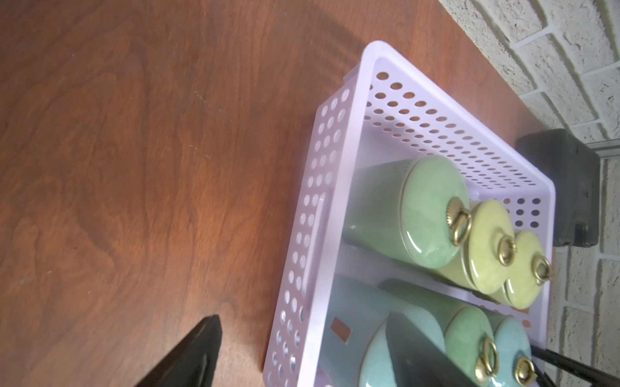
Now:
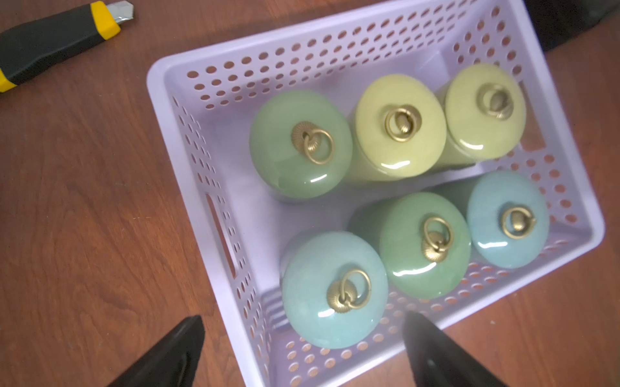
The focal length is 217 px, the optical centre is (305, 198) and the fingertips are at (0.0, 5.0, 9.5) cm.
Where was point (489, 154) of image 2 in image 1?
[515, 303]
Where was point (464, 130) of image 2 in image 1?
[516, 276]
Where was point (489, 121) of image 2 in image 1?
[531, 279]
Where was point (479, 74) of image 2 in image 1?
[537, 242]
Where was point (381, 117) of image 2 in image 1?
[495, 234]
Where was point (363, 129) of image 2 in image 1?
[478, 233]
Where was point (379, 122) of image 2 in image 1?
[491, 236]
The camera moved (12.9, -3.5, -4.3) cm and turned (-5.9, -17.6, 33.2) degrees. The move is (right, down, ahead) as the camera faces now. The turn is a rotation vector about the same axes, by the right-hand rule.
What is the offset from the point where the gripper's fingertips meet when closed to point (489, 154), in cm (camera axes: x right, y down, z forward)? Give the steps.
Same point in image 1: (515, 303)
Lens distortion: small
Corrected for the turn = (515, 303) rotated by (5.9, 17.6, -33.2) degrees = (736, 103)
Shift in x = 736 − 489 = 247 px
Pixels from centre = 736 − 305 = 431 px
Depth = (focal length × move right − pixels from centre × move ahead) ÷ shift = (217 × 12.9 − 431 × (-4.3)) ÷ 247 = (2799.3 − (-1853.3)) ÷ 247 = 4652.6 ÷ 247 = 18.8 cm
Right of the camera ≈ 15.9 cm
Down from the camera ≈ -3.6 cm
From the fingertips = (right, down, depth) − fingertips = (15.9, -3.6, 18.8) − (0.0, 5.0, 9.5) = (15.9, -8.6, 9.3) cm
Between the fingers? no
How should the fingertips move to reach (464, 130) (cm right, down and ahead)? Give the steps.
Same point in image 1: (516, 276)
Lens distortion: small
Corrected for the turn = (516, 276) rotated by (5.9, 17.6, -33.2) degrees = (716, 67)
Shift in x = 716 − 464 = 252 px
Pixels from centre = 716 − 305 = 411 px
Depth = (focal length × move right − pixels from centre × move ahead) ÷ shift = (217 × 12.9 − 411 × (-4.3)) ÷ 252 = (2799.3 − (-1767.3)) ÷ 252 = 4566.6 ÷ 252 = 18.1 cm
Right of the camera ≈ 13.3 cm
Down from the camera ≈ -5.4 cm
From the fingertips = (right, down, depth) − fingertips = (13.3, -5.4, 18.1) − (0.0, 5.0, 9.5) = (13.3, -10.4, 8.6) cm
Between the fingers? no
